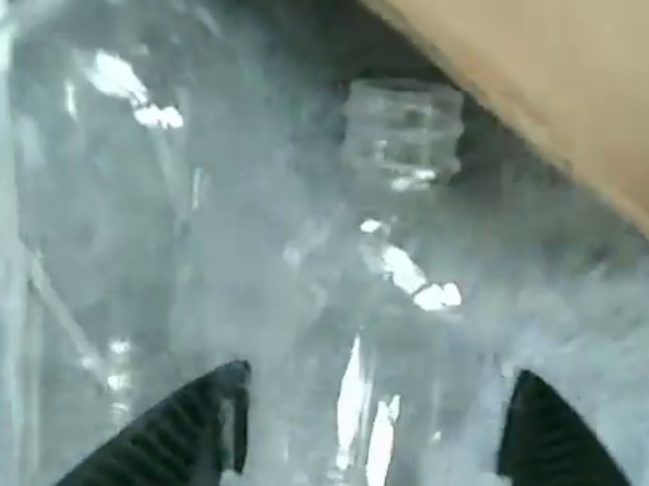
Estimate the distance between the camera and point column 296, row 125. Close to 13 cm.
Let me know the depth of point column 607, row 254. About 14 cm.
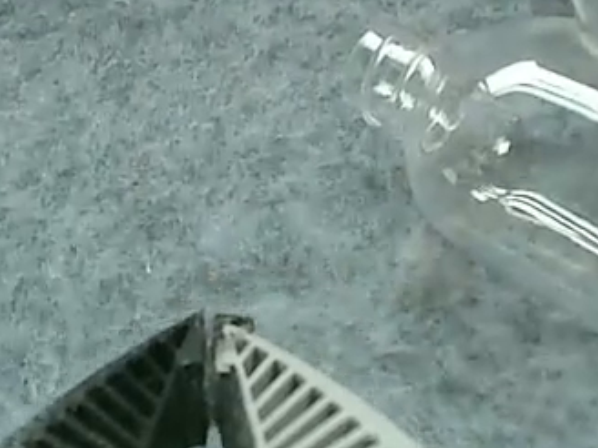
Estimate the distance between the camera and point column 115, row 303. Close to 18 cm.
Let me know the depth of point column 529, row 408. About 15 cm.
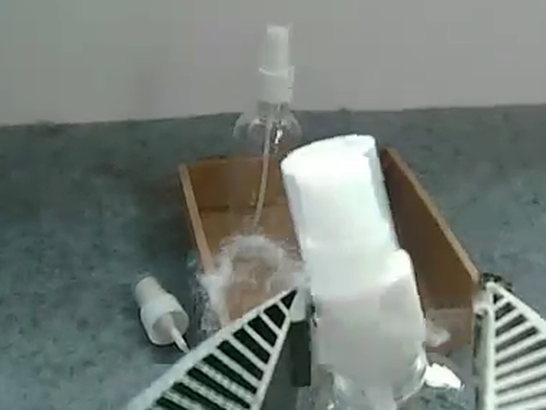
Estimate the distance between the camera and point column 43, row 370. Close to 35 cm.
Let me know the depth of point column 33, row 189. About 46 cm.
